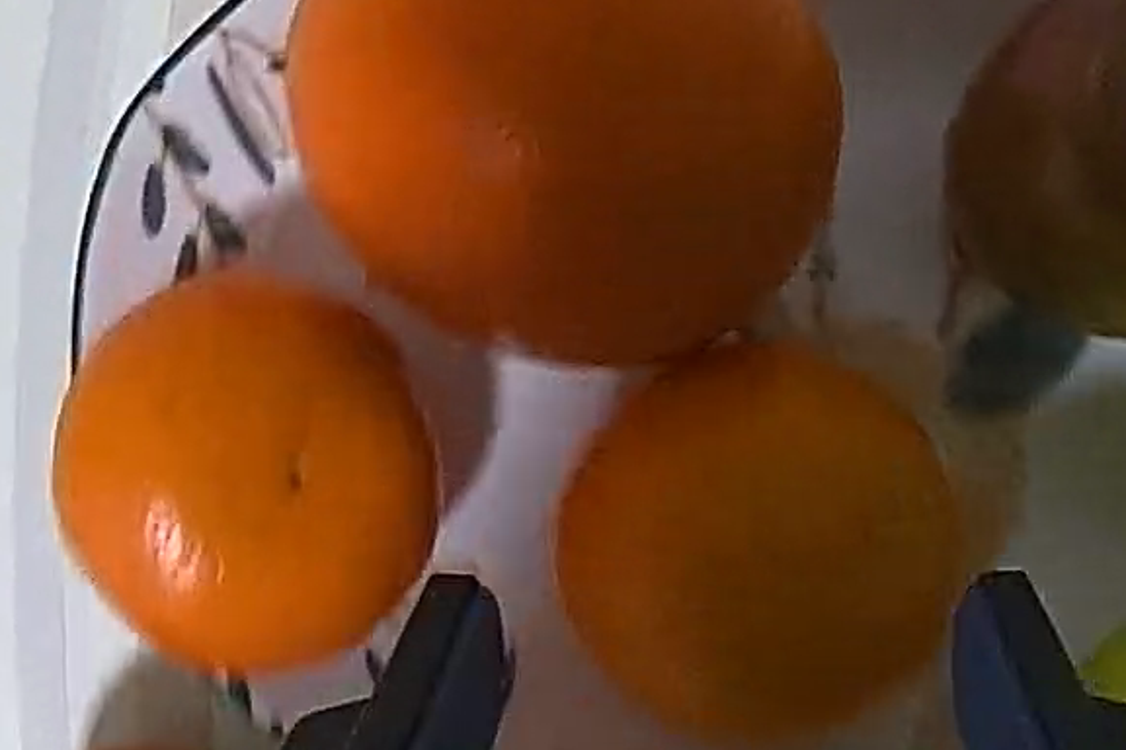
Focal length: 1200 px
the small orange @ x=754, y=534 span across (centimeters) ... 5.9
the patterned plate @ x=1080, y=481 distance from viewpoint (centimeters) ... 22.3
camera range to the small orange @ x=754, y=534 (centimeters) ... 16.6
